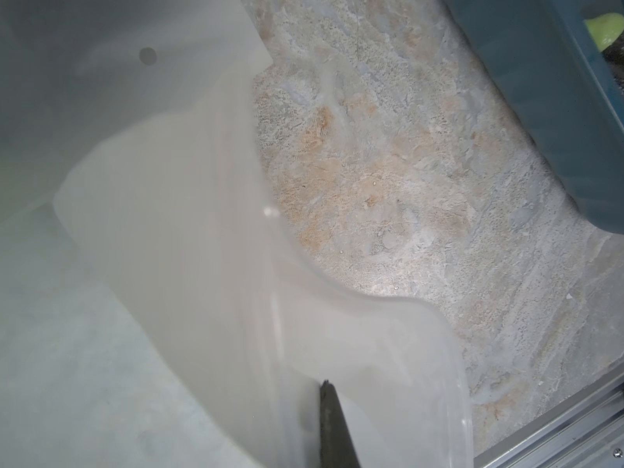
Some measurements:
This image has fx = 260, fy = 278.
[request] Relative to the camera, is the surface at (x=610, y=186) nearer than the surface at (x=533, y=350)?
[reply] yes
[request] Relative to the camera, is the surface at (x=32, y=398) nearer than the surface at (x=537, y=268)?
[reply] yes
[request] Estimate the camera's range to the surface at (x=332, y=17). Measure in centimetres. Tell me briefly.
[reply] 16.8 cm.
[request] Does the gap between the lens and the surface at (x=90, y=308) exceed 12 cm?
[reply] yes
[request] If you measured straight from the surface at (x=32, y=398) to the surface at (x=537, y=268) with a ruler, what would you get, in centimetres? Tell me briefly.
[reply] 38.1 cm or so.
[request] Please tell me the depth of the surface at (x=327, y=132) as seen from the camera. Measure in centimetres. Tell me briefly.
[reply] Depth: 17.6 cm.
